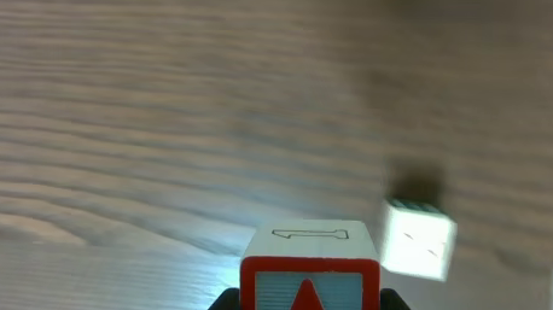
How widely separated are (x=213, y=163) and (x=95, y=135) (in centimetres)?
7.2

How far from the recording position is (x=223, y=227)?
22.9 centimetres

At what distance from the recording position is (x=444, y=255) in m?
0.18

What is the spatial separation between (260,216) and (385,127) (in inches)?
3.39

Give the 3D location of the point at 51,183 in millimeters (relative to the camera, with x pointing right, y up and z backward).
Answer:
(-134, -18, -244)

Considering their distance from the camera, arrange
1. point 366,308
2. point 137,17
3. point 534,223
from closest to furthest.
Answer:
point 366,308
point 534,223
point 137,17

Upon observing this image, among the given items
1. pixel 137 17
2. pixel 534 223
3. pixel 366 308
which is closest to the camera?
pixel 366 308

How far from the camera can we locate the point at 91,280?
24.4 centimetres

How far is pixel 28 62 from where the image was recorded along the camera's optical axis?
241 mm

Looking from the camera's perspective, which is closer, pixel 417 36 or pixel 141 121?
pixel 417 36

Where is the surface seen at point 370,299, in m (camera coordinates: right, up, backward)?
(0.019, -0.029, -0.076)

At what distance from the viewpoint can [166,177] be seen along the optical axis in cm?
23.2

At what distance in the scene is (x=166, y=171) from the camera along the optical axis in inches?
9.13

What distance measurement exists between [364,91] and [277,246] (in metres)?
0.15

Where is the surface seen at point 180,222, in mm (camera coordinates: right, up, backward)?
(-56, -40, -233)

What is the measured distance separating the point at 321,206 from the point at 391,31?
10.2 centimetres

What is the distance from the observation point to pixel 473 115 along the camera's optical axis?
203 mm

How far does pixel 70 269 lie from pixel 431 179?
0.22m

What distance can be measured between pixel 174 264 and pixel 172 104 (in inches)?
3.70

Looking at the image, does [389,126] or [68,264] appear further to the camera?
[68,264]

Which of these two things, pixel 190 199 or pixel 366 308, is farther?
pixel 190 199

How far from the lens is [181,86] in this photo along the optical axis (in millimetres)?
227

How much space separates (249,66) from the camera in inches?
8.68
